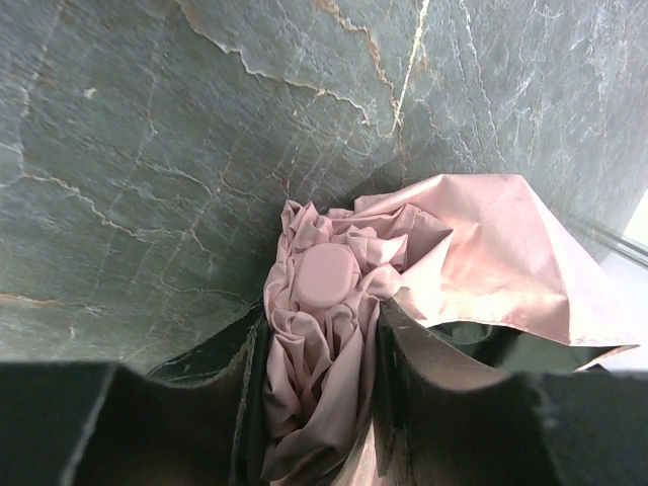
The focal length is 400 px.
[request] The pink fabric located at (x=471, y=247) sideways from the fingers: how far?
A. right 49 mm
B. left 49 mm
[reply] A.
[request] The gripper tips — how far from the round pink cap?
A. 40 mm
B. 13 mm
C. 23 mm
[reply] A.
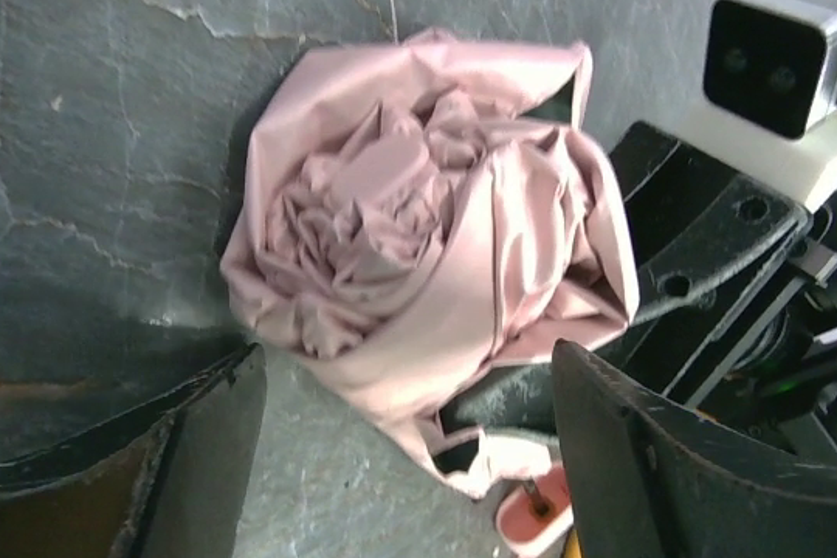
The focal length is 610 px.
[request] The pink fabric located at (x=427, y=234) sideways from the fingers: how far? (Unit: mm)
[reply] right 5 mm
